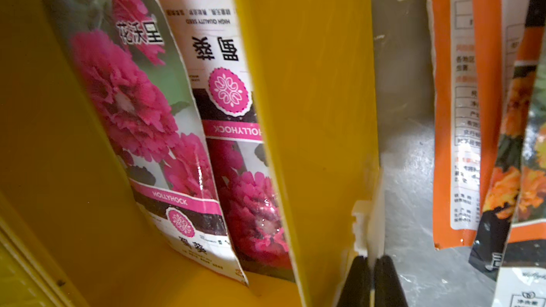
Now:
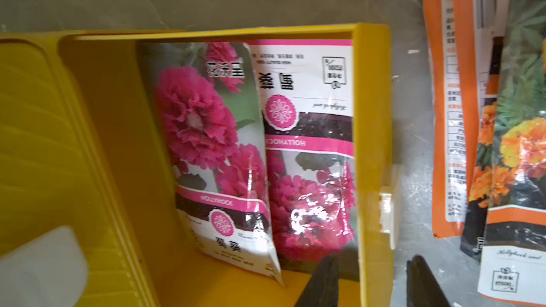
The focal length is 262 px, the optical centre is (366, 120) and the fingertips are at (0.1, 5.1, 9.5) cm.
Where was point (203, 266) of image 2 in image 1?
[170, 265]
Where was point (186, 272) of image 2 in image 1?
[151, 273]
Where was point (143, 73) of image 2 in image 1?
[60, 40]
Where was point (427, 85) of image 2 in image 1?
[425, 48]
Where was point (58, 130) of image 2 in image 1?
out of view
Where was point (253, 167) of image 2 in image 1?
[201, 162]
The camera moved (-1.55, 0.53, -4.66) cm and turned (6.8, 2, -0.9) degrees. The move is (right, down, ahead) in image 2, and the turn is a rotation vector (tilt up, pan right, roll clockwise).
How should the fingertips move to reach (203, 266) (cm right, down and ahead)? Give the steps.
Same point in image 1: (170, 265)
Lens distortion: small
Corrected for the turn = (170, 265) rotated by (-6.8, -2, 0.9) degrees = (136, 310)
Parallax in x = 136 − 203 = -67 px
Pixels from centre = 136 − 366 = -230 px
Depth = (focal length × move right − pixels from centre × move ahead) / parallax = (262 × (-1.55) − (-230) × (-4.66)) / (-67) = (-406.1 − 1071.8) / (-67) = -1477.9 / (-67) = 22.1 cm
Right of the camera ≈ -13.9 cm
Down from the camera ≈ 11.5 cm
From the fingertips = (right, down, depth) − fingertips = (-13.9, 11.5, 22.1) − (0.1, 5.1, 9.5) = (-14.0, 6.4, 12.6) cm
If I closed now, would that point be between the fingertips? no
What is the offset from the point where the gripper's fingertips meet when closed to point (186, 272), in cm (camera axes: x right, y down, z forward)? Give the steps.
Same point in image 1: (151, 273)
Lens distortion: small
Corrected for the turn = (151, 273) rotated by (-6.8, -2, 0.9) degrees = (113, 320)
Parallax in x = 113 − 186 = -73 px
Pixels from centre = 113 − 366 = -253 px
Depth = (focal length × move right − pixels from centre × move ahead) / parallax = (262 × (-1.55) − (-253) × (-4.66)) / (-73) = (-406.1 − 1178.98) / (-73) = -1585.08 / (-73) = 21.7 cm
Right of the camera ≈ -15.0 cm
Down from the camera ≈ 11.7 cm
From the fingertips = (right, down, depth) − fingertips = (-15.0, 11.7, 21.7) − (0.1, 5.1, 9.5) = (-15.1, 6.6, 12.2) cm
If I closed now, would that point be between the fingertips? no
